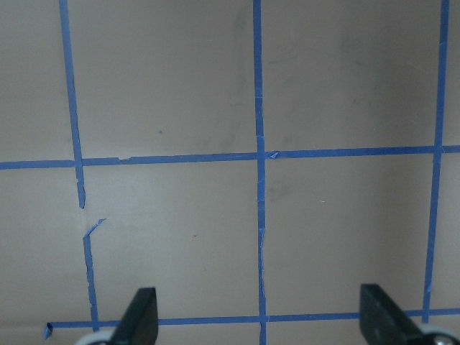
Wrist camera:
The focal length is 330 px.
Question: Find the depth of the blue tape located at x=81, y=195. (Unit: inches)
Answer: 18 in

